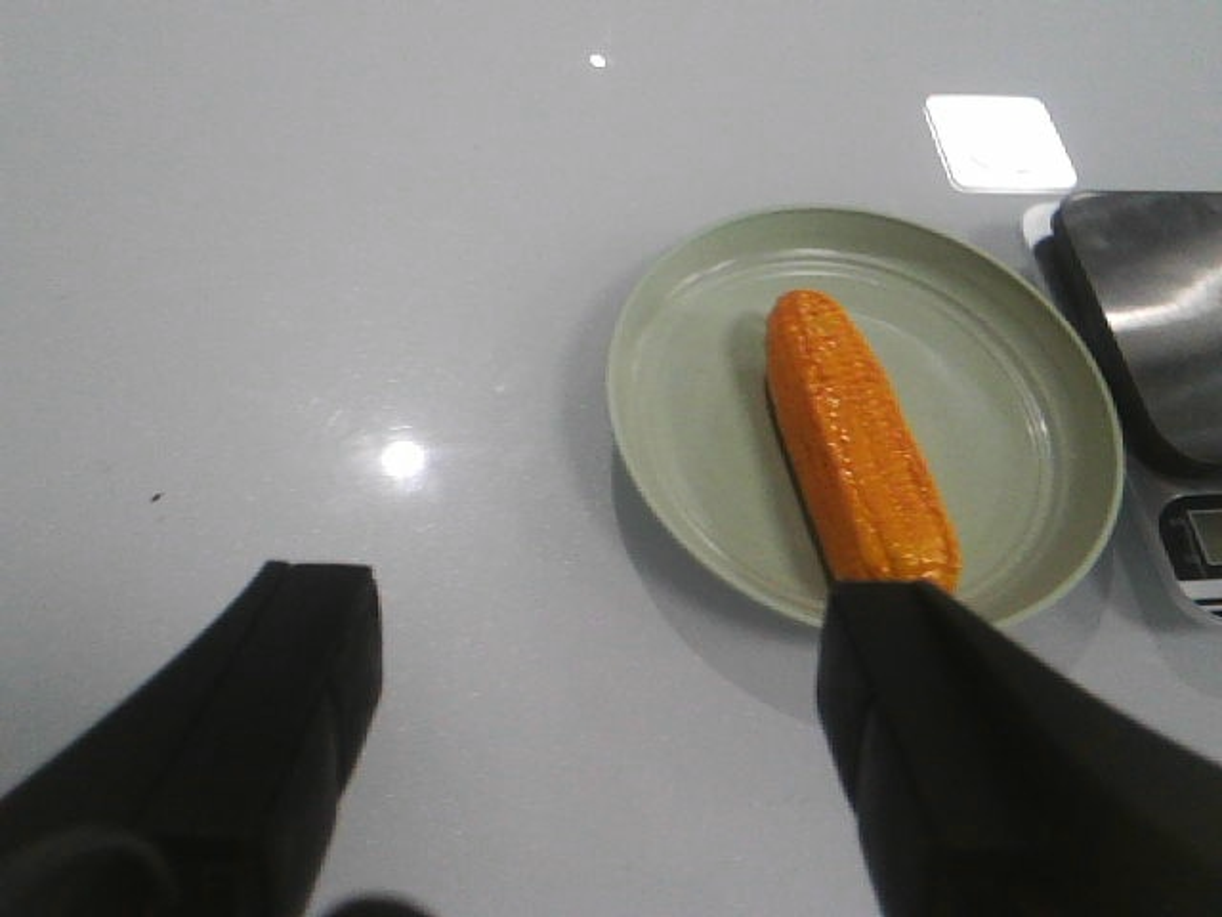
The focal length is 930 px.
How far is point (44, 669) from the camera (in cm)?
29.9
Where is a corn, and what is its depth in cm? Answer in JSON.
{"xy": [863, 478], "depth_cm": 31.8}
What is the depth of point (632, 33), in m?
0.503
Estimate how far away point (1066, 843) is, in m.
0.073
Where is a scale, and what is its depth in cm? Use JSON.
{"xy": [1131, 258], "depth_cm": 39.3}
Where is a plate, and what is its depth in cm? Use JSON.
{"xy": [999, 386], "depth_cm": 38.7}
